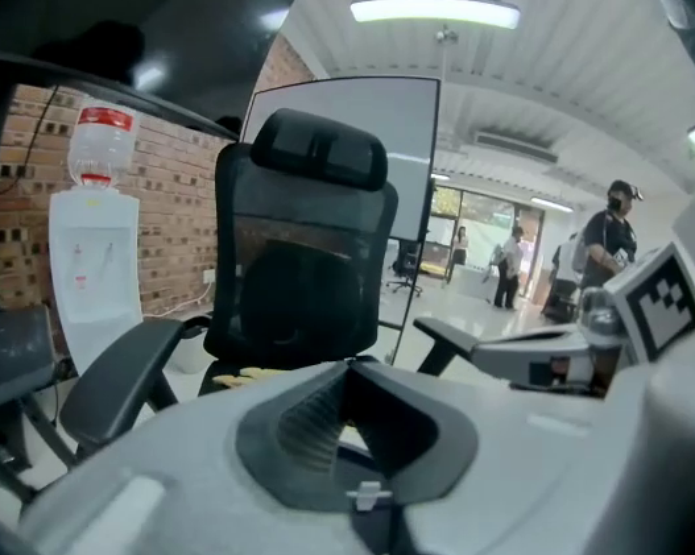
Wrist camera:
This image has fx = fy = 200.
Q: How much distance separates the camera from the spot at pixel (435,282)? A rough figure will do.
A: Measured from the camera, the spot at pixel (435,282) is 420 centimeters away.
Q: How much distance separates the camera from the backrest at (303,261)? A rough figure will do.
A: Measured from the camera, the backrest at (303,261) is 46 centimeters away.
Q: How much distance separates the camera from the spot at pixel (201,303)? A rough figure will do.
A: Measured from the camera, the spot at pixel (201,303) is 113 centimeters away.
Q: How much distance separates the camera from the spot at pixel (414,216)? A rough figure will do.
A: Measured from the camera, the spot at pixel (414,216) is 82 centimeters away.
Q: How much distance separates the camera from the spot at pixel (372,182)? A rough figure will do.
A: Measured from the camera, the spot at pixel (372,182) is 49 centimeters away.
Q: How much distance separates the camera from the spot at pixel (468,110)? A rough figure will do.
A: Measured from the camera, the spot at pixel (468,110) is 190 centimeters away.
